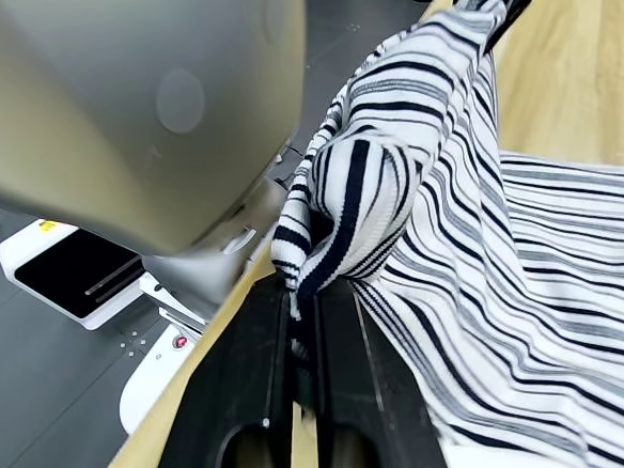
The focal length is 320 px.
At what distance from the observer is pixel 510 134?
0.27m

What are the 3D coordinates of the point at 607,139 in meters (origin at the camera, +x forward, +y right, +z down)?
(0.252, 0.223, -0.071)

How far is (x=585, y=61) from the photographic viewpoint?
0.32 m

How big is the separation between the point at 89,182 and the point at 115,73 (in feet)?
0.12

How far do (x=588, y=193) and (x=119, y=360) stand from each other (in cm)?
105.9

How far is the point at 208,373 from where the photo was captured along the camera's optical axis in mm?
59

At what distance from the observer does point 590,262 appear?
174 mm

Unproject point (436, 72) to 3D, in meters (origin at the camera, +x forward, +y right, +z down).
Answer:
(0.117, 0.043, -0.055)

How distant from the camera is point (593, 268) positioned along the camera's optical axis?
0.565ft

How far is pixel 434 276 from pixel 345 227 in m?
0.08

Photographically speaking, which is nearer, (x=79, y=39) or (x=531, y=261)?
(x=79, y=39)

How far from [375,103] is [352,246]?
5.8 cm

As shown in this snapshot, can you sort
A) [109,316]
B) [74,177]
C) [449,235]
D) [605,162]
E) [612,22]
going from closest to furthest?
[74,177] → [449,235] → [605,162] → [612,22] → [109,316]

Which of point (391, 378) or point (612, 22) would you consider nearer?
point (391, 378)

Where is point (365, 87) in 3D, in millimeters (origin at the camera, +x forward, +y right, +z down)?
(117, 19, -51)

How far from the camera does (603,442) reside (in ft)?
0.43

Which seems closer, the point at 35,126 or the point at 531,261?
the point at 35,126

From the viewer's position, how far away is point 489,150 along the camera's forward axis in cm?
18.3

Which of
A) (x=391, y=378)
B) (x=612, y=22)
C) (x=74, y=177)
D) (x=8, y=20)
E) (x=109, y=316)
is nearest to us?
(x=391, y=378)

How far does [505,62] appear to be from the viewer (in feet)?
1.10

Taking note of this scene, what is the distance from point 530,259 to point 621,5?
17.19 inches

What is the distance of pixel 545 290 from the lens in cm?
16.4

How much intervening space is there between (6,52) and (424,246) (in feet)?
0.47
